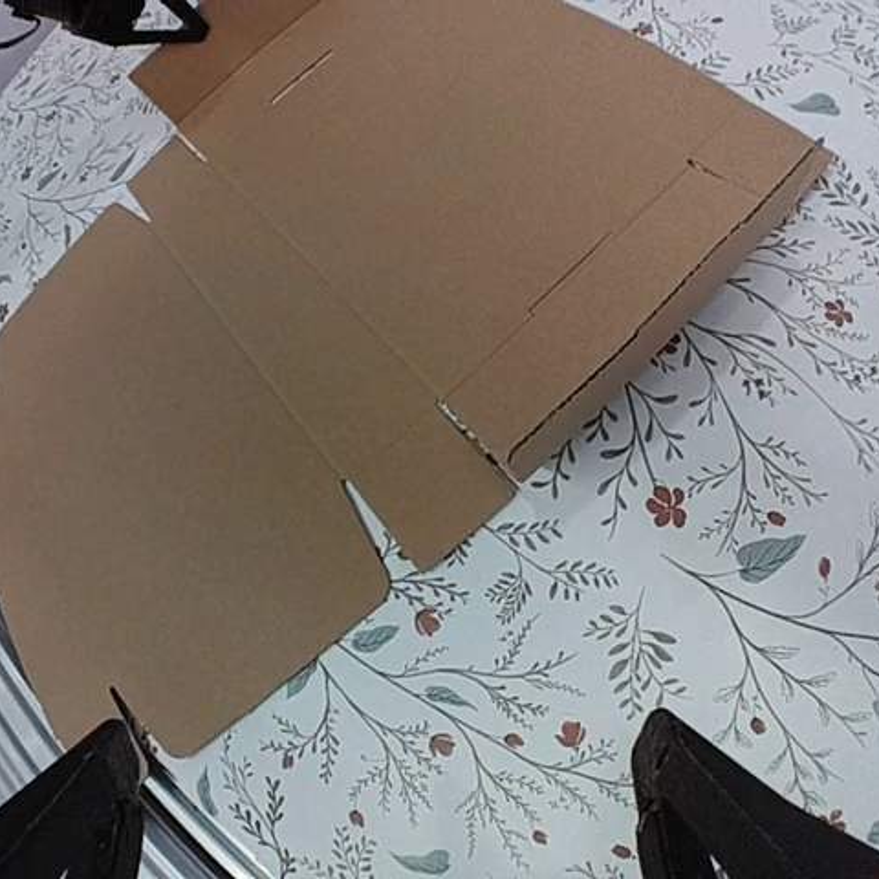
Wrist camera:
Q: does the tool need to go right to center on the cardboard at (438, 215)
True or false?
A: true
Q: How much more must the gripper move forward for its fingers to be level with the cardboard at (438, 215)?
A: roughly 27.8 cm
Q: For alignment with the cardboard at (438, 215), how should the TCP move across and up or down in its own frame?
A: 3.3 cm to the right, 6.1 cm up
